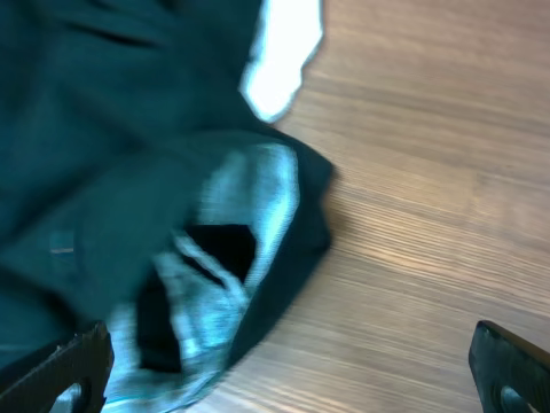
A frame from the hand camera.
### Give me the range from the camera to pixel (224, 281). (in centimetres) Number only.
30.3

### I want to know how far pixel (156, 90) is from the camera. (in centimetres) Number only.
33.2

### What is the distance between the camera and pixel (296, 184)? (in centimetres) Number only.
31.1

### Where along the depth axis is pixel (448, 351), counting from the camera? (in centimetres) Number only.
29.7

### depth from camera for pixel (16, 342)
(in centimetres) Number only.
30.9

### i need the depth for pixel (119, 64)
(in centimetres) Number only.
33.4

### Q: distance between pixel (195, 230) and pixel (119, 64)? (in centimetres) Number only.
16.3

### Report the depth value at pixel (195, 230). (in centimetres) Number only.
30.7

